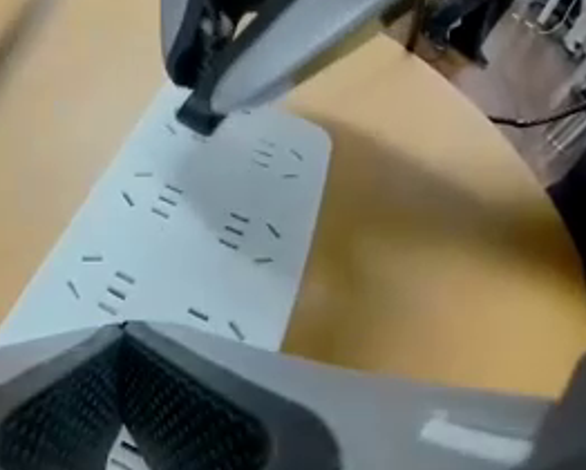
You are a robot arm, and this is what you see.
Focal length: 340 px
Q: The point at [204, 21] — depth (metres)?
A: About 0.099 metres
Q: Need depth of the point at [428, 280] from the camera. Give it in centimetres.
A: About 19.6 centimetres
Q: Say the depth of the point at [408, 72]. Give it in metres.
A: About 0.280 metres
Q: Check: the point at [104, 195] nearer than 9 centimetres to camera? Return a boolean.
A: False
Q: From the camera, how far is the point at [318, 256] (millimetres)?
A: About 175 millimetres
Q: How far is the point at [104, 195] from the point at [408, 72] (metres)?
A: About 0.262 metres
